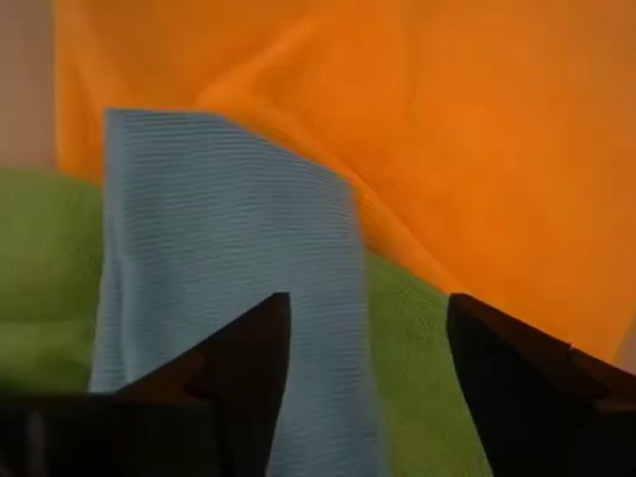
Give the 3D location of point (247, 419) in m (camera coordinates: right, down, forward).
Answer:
(-0.012, 0.031, 0.075)

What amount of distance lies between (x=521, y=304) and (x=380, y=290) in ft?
0.234

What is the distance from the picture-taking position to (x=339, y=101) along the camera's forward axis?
7.81 inches

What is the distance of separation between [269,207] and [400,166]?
76 mm

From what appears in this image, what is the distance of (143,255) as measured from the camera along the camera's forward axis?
0.138m

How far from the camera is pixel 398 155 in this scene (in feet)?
0.648

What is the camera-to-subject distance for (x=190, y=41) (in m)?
0.196

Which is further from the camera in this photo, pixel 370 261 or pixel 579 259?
pixel 579 259

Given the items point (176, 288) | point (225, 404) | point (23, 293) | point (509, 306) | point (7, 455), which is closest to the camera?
point (7, 455)

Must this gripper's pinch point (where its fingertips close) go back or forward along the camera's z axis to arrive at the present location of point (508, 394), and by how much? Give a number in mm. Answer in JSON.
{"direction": "back", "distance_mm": 30}

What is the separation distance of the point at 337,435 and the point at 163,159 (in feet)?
0.349

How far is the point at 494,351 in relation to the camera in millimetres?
83

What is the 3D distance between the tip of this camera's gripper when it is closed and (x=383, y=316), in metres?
0.061

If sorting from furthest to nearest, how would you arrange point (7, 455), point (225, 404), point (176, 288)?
point (176, 288) → point (225, 404) → point (7, 455)

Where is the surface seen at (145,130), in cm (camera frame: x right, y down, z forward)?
(-5.7, -3.6, 14.4)

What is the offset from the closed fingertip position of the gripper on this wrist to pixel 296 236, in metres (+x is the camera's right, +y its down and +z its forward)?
(-0.023, -0.021, 0.041)

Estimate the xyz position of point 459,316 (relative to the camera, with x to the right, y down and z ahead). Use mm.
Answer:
(33, 18, 100)

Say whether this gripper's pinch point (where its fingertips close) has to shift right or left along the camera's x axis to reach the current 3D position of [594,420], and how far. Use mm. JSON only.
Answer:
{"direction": "right", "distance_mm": 23}

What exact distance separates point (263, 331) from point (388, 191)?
127mm

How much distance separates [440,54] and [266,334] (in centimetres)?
17.3

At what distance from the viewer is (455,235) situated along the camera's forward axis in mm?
194

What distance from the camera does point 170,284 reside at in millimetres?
139

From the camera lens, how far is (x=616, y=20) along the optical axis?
0.671 feet

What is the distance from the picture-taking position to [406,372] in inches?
6.34

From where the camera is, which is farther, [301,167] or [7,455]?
[301,167]

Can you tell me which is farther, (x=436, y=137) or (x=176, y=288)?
(x=436, y=137)
